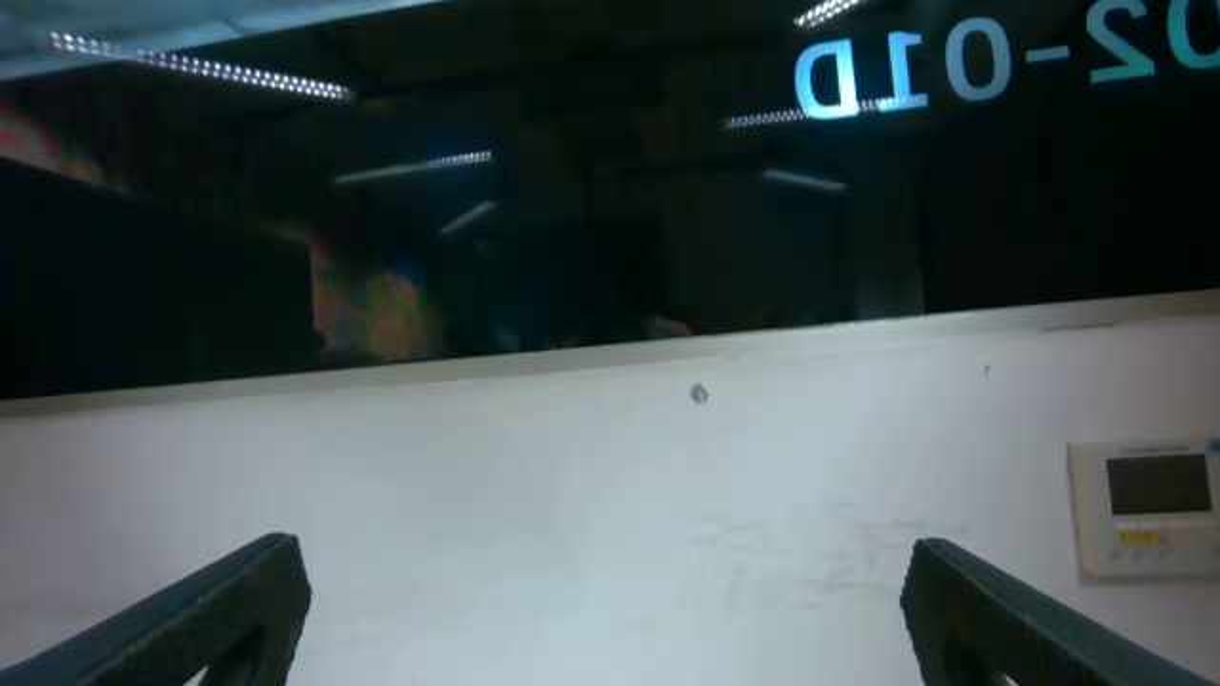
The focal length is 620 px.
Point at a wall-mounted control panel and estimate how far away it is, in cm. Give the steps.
Position in the image: (1150, 504)
Endpoints: (1144, 443), (1148, 576)
Size in the image = sqrt((1148 - 1144)^2 + (576 - 443)^2) = 133 px
Real size ≈ 12.3 cm
Distance = focal length * real size / size in the image = 620 * 12.3 / 133 = 57.3 cm
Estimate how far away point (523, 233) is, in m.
0.706
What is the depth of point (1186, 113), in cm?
60.2
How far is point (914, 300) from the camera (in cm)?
63.6
